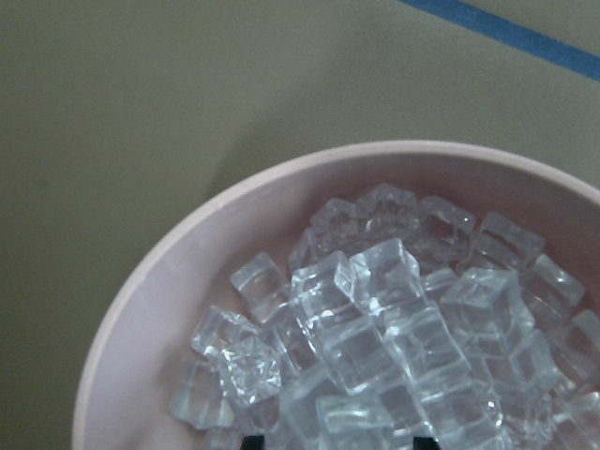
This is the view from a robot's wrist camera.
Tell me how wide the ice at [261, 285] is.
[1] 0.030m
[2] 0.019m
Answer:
[2]
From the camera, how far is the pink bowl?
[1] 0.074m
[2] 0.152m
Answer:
[2]
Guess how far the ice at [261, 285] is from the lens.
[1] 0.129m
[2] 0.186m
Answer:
[2]
